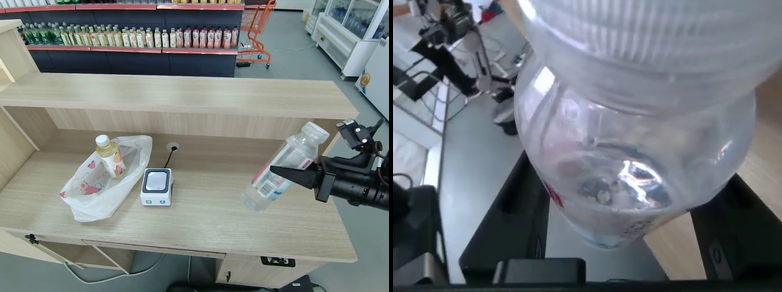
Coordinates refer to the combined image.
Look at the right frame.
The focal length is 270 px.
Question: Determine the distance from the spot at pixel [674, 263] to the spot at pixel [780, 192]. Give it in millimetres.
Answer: 180

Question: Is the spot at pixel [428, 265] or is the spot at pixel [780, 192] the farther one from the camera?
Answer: spot at pixel [428, 265]

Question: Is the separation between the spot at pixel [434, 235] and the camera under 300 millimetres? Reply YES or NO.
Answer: NO

